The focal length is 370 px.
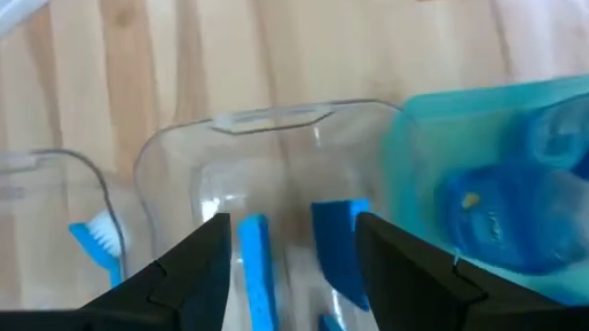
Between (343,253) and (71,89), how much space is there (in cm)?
26.7

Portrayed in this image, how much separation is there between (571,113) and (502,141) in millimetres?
66

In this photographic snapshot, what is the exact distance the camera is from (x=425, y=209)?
32.8 centimetres

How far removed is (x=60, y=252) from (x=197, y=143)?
0.485ft

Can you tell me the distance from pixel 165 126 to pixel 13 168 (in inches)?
5.35

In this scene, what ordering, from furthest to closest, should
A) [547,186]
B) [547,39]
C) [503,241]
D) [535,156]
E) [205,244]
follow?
[547,39]
[535,156]
[503,241]
[547,186]
[205,244]

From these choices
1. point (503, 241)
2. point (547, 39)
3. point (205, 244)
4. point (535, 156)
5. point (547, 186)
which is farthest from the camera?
point (547, 39)

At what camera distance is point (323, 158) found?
0.325 metres

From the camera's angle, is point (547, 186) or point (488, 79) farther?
point (488, 79)

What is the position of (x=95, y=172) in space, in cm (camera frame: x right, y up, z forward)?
(-17.0, -0.6, 30.6)

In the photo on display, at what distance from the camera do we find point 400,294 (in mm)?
81

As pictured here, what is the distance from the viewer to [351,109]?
33.1cm

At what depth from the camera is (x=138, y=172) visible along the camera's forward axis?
310 millimetres

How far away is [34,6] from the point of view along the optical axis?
0.312 meters

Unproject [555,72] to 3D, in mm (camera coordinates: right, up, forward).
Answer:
(234, 83, 350)

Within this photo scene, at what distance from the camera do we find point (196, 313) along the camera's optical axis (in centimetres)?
6.6

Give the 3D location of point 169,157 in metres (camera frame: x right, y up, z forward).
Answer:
(-0.108, 0.007, 0.313)

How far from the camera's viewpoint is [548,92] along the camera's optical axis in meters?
0.289

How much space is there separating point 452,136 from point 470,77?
2.25 inches

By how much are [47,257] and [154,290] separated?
0.998ft

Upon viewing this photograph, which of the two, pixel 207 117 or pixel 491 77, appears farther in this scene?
pixel 491 77

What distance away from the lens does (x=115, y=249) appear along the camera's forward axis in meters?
0.274

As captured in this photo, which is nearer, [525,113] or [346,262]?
[346,262]
